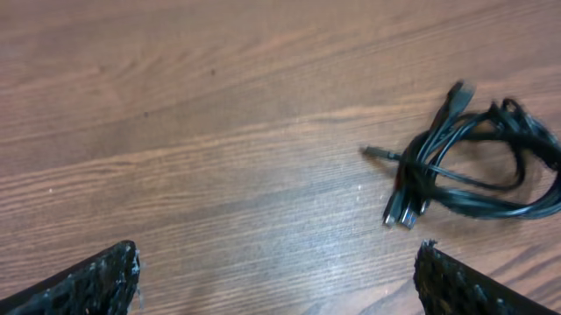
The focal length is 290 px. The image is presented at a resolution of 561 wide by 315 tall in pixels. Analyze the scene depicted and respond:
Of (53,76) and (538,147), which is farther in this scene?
(53,76)

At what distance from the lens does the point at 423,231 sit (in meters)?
0.23

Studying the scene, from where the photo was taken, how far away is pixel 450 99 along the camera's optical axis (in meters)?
0.27

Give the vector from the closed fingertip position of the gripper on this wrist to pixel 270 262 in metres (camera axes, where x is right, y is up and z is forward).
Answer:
(-0.008, -0.047, 0.126)

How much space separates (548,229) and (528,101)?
0.14m

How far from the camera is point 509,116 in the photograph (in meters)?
0.24

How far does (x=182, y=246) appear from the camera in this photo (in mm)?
227

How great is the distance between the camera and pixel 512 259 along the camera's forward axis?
0.720ft

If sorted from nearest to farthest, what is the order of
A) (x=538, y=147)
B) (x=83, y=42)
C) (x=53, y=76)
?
(x=538, y=147)
(x=53, y=76)
(x=83, y=42)

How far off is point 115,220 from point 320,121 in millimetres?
203

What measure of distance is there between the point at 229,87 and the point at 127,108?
4.19 inches

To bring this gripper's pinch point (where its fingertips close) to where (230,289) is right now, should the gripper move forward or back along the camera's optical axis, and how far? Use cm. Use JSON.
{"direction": "forward", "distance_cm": 11.7}

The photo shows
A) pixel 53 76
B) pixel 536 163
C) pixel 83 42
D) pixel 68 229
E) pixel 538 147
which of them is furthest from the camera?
pixel 83 42

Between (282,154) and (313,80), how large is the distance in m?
0.10

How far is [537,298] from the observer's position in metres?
0.21

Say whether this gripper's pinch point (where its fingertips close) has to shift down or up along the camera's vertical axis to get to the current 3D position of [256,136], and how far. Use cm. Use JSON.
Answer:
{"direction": "up", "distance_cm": 5.4}

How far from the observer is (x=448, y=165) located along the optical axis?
25.7 cm

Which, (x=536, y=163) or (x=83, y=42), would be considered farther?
(x=83, y=42)

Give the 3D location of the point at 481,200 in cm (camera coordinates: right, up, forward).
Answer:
(13.9, -3.0, 19.7)

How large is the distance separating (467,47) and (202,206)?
13.37 inches

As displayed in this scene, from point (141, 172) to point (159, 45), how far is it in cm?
16.7

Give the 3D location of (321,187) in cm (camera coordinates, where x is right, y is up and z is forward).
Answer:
(3.4, -2.6, 24.9)

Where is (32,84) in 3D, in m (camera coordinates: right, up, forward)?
(-0.273, 0.081, 0.310)

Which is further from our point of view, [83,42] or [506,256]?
[83,42]

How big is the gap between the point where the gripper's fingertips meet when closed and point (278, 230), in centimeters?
13.9

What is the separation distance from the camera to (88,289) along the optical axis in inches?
2.77

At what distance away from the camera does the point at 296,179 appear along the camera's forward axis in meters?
0.25
